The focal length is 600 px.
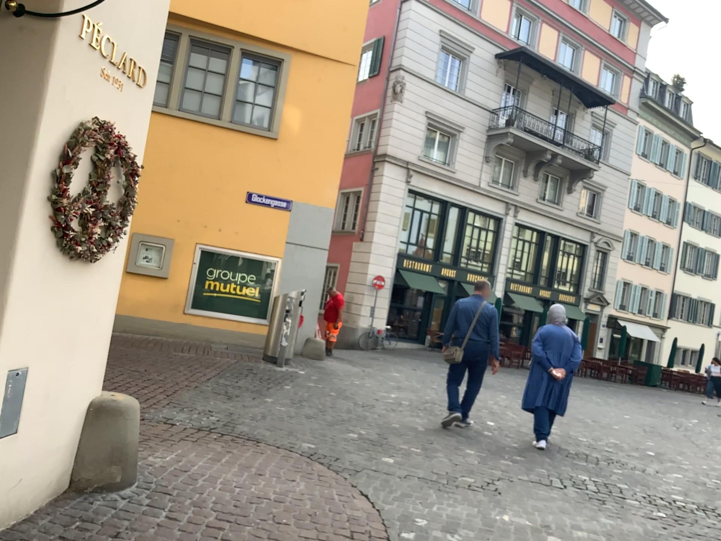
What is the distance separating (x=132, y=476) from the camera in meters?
3.40

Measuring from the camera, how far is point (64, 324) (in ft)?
9.31

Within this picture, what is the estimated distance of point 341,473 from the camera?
4406 mm

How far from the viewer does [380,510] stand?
149 inches

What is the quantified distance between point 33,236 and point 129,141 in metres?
0.82

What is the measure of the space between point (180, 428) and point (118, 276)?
79.9 inches

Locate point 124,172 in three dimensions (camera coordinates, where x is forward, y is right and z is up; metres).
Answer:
(3.07, -1.17, 0.50)

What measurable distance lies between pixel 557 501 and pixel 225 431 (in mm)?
2613

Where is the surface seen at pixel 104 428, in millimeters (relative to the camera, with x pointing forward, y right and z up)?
(3254, -1349, -847)

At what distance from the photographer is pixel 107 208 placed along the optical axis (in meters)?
2.98

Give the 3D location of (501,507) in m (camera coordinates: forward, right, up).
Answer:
(4.05, 0.98, -1.58)

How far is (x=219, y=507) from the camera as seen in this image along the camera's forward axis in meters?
3.35

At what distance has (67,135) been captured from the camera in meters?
2.64

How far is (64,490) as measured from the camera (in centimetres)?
311

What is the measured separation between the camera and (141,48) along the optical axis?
3.10 metres
